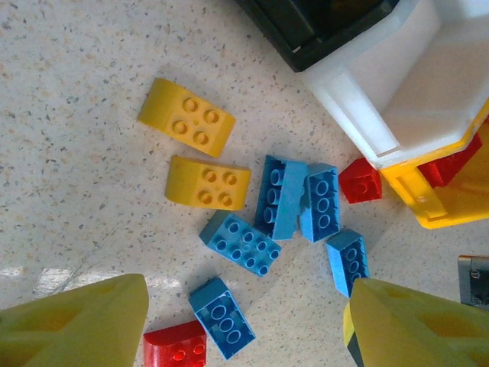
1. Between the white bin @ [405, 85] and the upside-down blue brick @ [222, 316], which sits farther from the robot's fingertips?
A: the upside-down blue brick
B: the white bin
B
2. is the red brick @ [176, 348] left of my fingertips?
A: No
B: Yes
B
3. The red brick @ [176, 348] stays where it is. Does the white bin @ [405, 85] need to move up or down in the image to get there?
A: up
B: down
B
